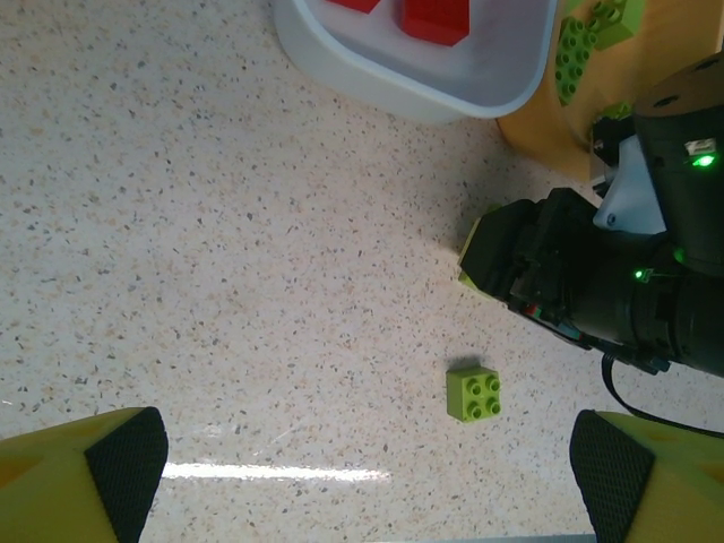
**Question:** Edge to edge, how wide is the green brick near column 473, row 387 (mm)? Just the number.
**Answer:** 37

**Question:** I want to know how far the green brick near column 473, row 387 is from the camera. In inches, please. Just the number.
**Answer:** 11.6

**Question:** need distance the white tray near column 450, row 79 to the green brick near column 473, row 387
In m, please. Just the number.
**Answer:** 0.212

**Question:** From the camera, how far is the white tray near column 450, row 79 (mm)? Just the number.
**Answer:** 306

